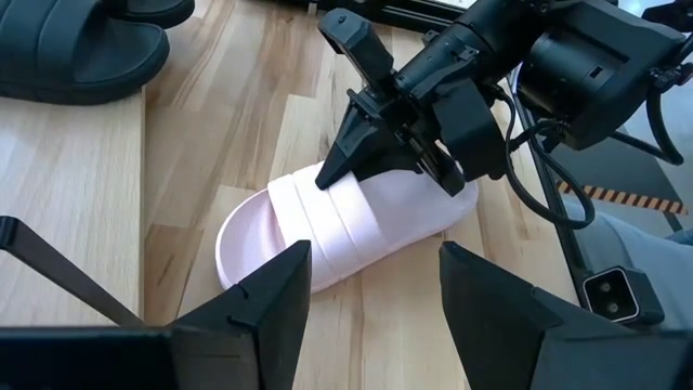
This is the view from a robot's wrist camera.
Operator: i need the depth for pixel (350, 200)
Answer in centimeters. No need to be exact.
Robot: 27 cm
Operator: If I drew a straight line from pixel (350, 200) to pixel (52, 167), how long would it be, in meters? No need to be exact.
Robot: 0.23 m
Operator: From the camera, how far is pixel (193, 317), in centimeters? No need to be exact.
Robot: 6 cm
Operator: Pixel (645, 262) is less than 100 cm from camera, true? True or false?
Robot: true
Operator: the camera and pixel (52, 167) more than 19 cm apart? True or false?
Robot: true
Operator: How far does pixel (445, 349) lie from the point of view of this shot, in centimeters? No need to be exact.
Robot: 29 cm
